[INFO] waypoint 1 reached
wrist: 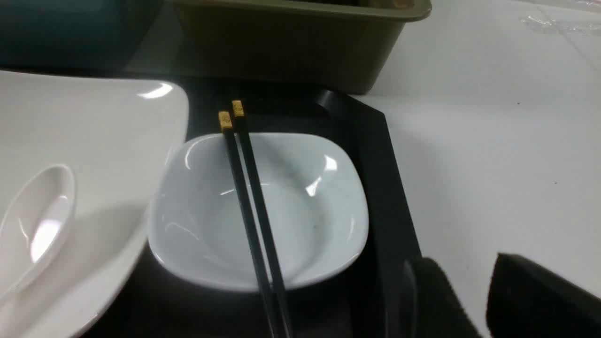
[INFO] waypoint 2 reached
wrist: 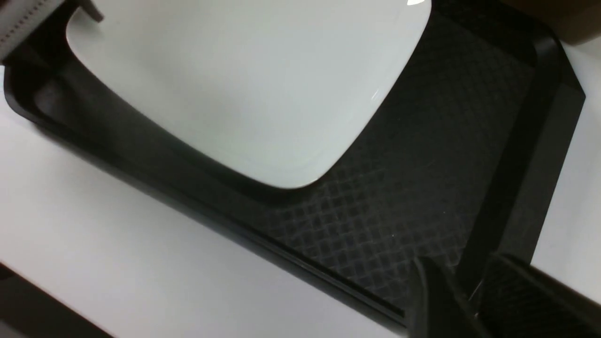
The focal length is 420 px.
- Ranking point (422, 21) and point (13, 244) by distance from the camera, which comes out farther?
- Point (422, 21)
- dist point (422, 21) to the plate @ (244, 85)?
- 6.6 inches
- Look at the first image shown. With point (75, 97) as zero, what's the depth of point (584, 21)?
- 8.7 inches
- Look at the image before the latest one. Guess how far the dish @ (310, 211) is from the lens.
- 10.7 inches
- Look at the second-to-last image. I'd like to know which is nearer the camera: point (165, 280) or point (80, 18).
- Point (165, 280)
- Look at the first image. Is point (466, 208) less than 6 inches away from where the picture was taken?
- No
